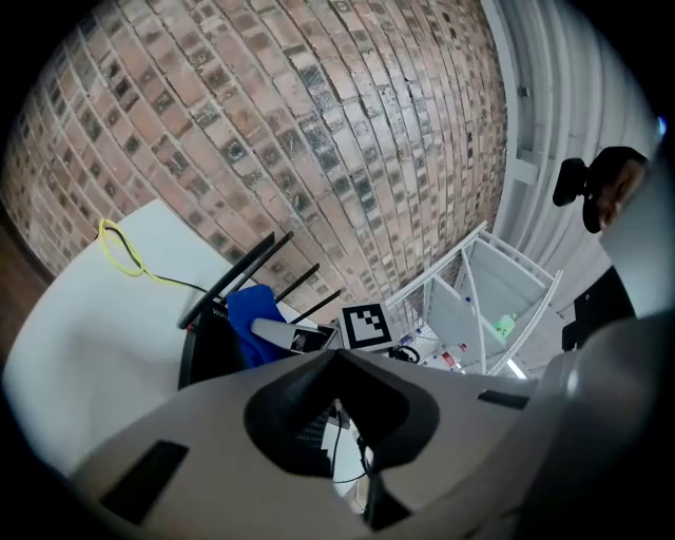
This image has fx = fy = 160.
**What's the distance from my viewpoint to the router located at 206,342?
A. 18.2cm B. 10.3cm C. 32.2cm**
A

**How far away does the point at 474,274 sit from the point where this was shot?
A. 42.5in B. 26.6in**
A

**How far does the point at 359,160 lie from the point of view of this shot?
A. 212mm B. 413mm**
B

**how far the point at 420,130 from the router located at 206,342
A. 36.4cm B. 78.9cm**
B

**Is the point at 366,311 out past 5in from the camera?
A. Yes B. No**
A

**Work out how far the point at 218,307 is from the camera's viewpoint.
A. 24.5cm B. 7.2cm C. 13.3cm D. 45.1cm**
A

